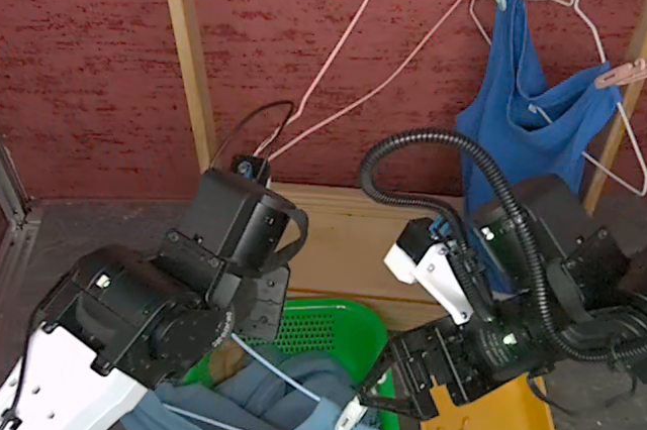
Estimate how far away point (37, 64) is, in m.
1.061
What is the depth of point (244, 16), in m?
0.991
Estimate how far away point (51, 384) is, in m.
0.424
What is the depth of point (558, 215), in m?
0.471
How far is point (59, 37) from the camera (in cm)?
102.8
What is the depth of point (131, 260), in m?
0.461
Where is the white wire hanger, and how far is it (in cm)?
(643, 191), 74.4 cm
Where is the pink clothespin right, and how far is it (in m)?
(627, 73), 0.727 m
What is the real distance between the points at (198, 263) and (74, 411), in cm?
12.2
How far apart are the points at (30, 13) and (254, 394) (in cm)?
59.9
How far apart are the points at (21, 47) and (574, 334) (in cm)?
90.2
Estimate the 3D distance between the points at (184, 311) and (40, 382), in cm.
9.1
